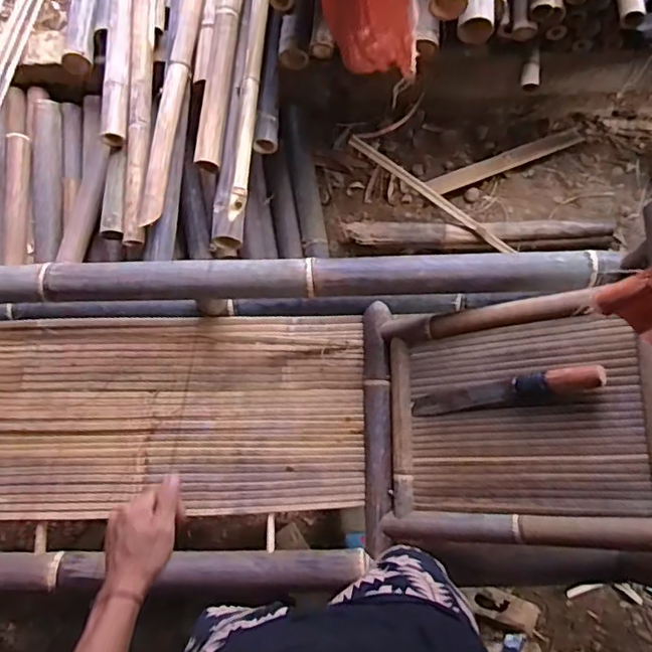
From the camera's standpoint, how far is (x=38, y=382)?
116.4 cm

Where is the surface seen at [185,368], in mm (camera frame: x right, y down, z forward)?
(-277, 84, 1154)

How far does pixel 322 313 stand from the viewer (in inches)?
46.60

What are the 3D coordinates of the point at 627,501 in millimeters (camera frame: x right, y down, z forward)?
(449, 262, 871)

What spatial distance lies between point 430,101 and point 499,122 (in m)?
0.196

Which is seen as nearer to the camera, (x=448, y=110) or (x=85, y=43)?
(x=85, y=43)

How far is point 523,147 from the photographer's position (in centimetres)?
155.8

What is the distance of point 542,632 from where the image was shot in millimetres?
1310

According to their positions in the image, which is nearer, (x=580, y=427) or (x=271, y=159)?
(x=580, y=427)

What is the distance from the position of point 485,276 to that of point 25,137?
1.153m

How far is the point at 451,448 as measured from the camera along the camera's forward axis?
1.040m

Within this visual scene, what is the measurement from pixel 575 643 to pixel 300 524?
67.3 cm

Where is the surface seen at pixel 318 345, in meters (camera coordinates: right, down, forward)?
(-0.015, 0.039, 1.170)

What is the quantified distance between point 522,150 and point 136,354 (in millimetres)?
1116

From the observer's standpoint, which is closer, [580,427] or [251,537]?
[580,427]

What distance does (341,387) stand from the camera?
1.151 metres

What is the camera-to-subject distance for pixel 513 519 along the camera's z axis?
0.949 m

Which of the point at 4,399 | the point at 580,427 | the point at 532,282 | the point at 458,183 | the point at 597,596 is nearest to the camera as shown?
the point at 580,427

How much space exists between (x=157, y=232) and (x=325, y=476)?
62.2 cm

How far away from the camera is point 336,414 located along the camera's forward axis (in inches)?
44.73

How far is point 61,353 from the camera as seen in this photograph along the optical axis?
1.166 meters

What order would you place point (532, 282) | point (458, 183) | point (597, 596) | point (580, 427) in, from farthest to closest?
point (458, 183)
point (597, 596)
point (532, 282)
point (580, 427)

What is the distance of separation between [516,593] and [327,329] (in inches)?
29.96
